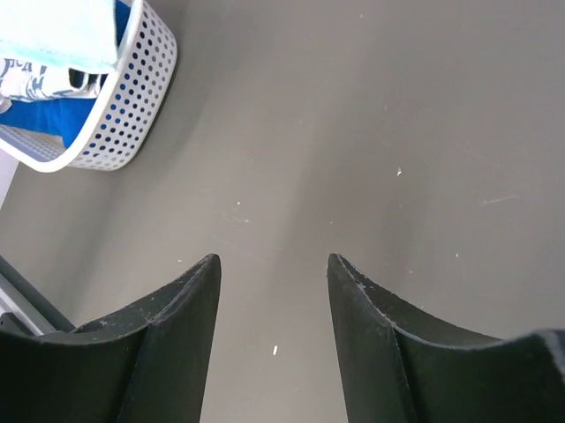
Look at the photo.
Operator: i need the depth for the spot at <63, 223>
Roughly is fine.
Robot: 48 cm
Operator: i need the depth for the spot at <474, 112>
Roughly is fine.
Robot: 26 cm
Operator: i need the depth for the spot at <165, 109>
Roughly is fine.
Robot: 42 cm
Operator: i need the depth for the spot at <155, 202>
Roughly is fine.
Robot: 40 cm
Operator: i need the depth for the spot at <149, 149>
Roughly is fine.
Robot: 42 cm
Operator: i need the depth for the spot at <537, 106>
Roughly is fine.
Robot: 24 cm
